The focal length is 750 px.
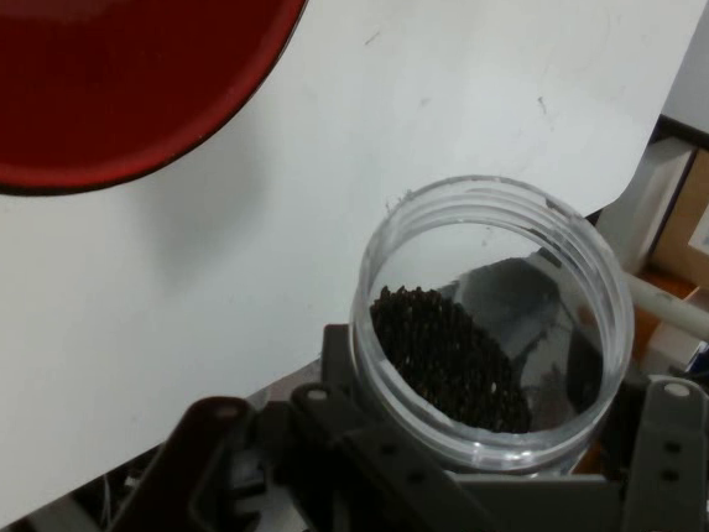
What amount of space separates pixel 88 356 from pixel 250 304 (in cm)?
9.4

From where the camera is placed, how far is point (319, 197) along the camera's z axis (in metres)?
0.396

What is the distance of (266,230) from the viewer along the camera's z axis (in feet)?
1.235

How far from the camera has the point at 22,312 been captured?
291 mm

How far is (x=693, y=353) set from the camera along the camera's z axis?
3.950 feet

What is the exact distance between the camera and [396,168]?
1.435 feet

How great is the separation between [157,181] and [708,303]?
4.049 feet

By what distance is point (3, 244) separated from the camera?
0.271m

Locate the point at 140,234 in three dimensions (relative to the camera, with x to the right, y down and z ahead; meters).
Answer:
(-0.090, -0.013, 0.316)

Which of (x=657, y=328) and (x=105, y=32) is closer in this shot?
(x=105, y=32)

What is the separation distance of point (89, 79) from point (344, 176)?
0.626 feet

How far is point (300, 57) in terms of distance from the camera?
335 millimetres

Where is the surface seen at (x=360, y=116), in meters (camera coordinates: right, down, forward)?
(0.003, -0.077, 0.388)

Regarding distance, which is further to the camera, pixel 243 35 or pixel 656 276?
pixel 656 276

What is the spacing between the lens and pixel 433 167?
0.469 m

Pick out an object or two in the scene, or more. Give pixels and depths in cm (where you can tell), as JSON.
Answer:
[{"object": "dark grains", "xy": [448, 359]}, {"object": "red plate", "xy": [107, 85], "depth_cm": 22.8}]

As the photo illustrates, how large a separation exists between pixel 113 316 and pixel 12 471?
0.081 metres

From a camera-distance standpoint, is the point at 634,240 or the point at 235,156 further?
the point at 634,240
